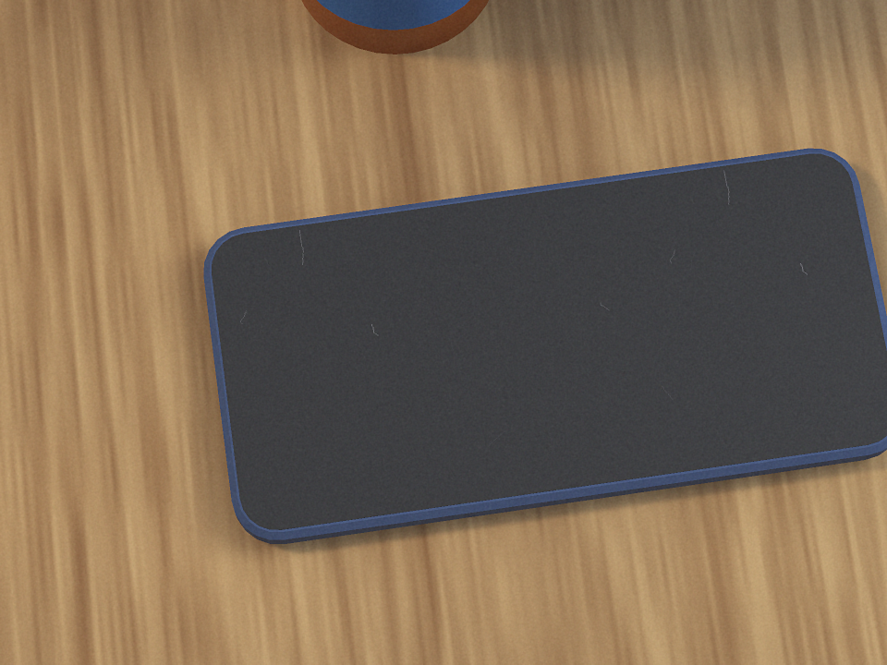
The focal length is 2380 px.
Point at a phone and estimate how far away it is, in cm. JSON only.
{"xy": [547, 345], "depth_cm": 54.5}
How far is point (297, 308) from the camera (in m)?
0.548
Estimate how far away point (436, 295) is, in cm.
54.8
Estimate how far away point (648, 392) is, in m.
0.542
